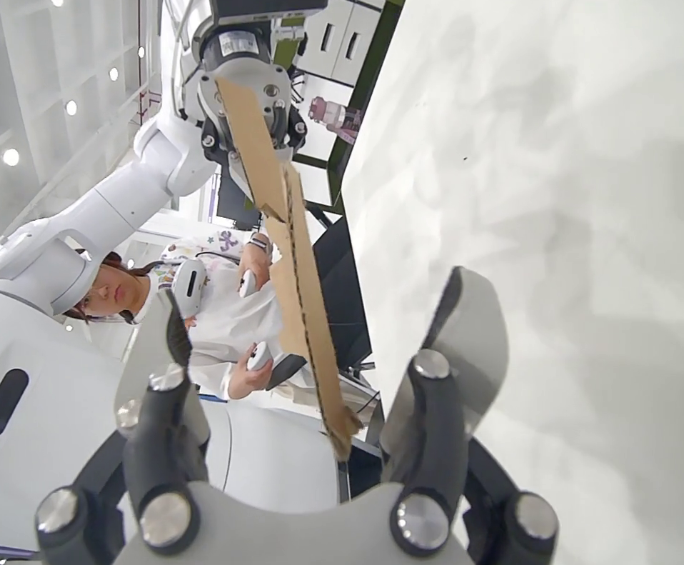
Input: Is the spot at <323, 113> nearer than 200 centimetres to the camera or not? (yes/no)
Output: yes
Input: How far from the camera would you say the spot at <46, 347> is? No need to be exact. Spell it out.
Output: thirty-five centimetres
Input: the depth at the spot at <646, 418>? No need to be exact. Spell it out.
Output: sixteen centimetres
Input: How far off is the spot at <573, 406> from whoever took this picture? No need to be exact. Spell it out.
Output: nineteen centimetres
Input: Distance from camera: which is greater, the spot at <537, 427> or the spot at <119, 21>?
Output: the spot at <119, 21>
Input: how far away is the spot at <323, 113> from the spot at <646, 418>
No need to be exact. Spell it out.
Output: one hundred thirteen centimetres
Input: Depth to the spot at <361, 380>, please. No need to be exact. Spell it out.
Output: one hundred centimetres
